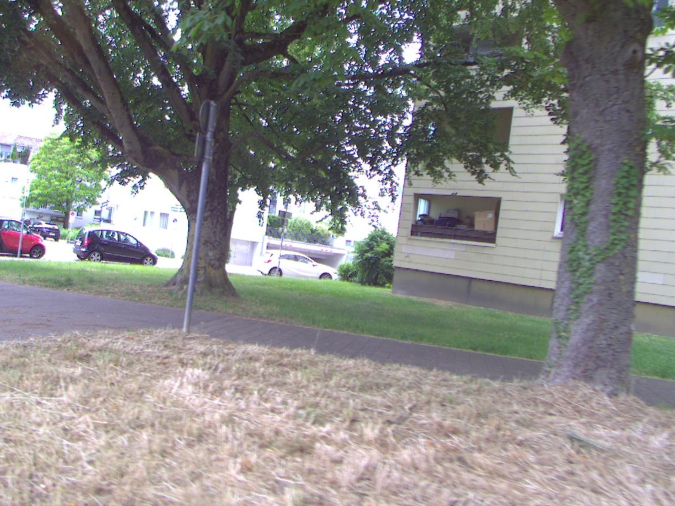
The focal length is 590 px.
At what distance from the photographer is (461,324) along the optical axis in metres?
13.3

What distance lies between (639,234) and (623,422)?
59.7 inches

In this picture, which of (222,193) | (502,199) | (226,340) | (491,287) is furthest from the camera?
(502,199)

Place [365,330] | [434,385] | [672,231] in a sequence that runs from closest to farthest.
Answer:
[434,385] < [365,330] < [672,231]

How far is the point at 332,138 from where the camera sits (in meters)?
13.9

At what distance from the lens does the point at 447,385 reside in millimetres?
5951

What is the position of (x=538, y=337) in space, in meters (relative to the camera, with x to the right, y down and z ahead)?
(3.87, 1.61, 12.32)

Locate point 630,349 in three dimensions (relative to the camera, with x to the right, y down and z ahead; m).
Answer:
(2.45, 0.80, 5.46)

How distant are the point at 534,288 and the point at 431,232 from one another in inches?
142

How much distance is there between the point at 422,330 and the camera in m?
11.5

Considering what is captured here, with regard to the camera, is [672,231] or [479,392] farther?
[672,231]

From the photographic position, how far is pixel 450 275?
62.9ft

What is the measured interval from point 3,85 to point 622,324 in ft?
43.5

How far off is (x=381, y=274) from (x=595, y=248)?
19.7 meters

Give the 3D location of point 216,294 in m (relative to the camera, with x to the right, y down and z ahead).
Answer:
(-2.49, 0.83, 11.93)

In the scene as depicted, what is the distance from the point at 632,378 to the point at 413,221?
14838mm

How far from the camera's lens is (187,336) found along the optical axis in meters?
6.84

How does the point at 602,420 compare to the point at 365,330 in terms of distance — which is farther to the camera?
the point at 365,330

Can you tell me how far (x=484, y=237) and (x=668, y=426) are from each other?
14.1 meters

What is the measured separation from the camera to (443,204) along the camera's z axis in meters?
21.3

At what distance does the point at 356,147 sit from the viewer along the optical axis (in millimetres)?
17434

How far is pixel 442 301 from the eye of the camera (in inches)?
721

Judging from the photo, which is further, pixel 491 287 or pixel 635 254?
pixel 491 287
